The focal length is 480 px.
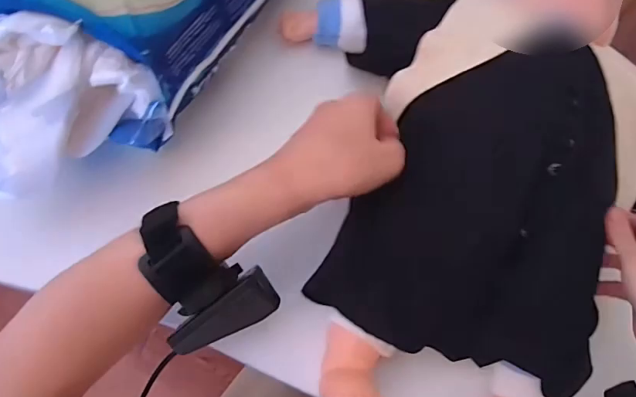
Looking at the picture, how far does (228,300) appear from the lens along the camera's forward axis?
269mm

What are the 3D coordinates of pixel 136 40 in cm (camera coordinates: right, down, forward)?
(-11.1, -9.9, 26.5)

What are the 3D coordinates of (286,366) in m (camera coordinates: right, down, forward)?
(-0.024, 0.115, 0.318)

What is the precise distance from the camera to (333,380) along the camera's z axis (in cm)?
28.6

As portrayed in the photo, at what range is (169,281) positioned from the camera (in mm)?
244

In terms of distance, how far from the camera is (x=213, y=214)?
0.25 metres

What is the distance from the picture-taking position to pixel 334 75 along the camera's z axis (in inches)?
16.82

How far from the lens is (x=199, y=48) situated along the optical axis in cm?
31.8

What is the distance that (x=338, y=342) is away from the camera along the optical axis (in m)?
0.30

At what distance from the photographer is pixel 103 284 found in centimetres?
23.6

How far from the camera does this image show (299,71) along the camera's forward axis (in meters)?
0.43

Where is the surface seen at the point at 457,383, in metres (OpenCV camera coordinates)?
(0.097, 0.129, 0.307)
